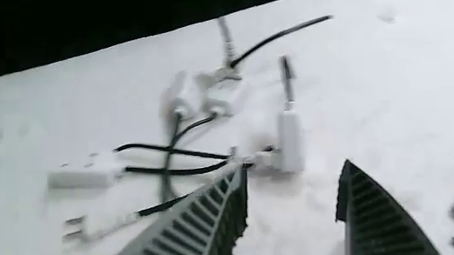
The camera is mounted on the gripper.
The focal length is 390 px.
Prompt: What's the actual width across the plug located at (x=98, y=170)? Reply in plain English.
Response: The real-world width of the plug located at (x=98, y=170) is close to 2.5 centimeters.

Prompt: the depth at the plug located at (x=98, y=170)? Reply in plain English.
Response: From the lens, the plug located at (x=98, y=170) is about 32.4 centimeters away.

